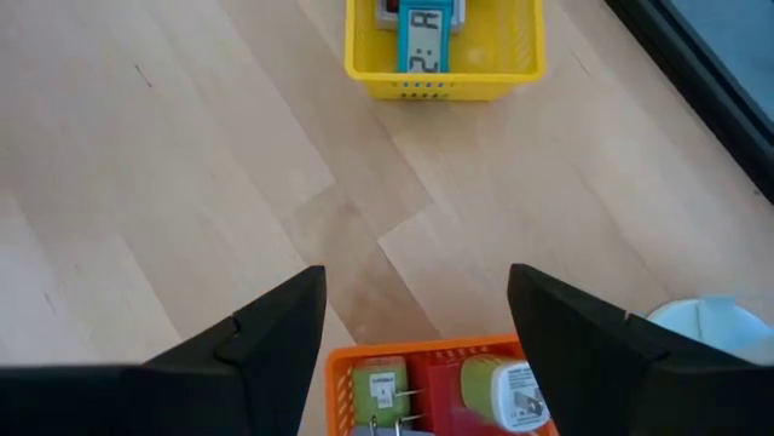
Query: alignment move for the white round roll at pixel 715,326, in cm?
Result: 19.3 cm right, then 9.3 cm down
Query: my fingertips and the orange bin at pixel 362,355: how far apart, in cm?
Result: ~10.3 cm
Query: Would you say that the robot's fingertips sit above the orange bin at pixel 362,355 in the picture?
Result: yes
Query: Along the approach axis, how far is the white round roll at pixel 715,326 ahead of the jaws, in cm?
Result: ~10.6 cm
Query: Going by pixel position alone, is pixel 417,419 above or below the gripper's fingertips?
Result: below
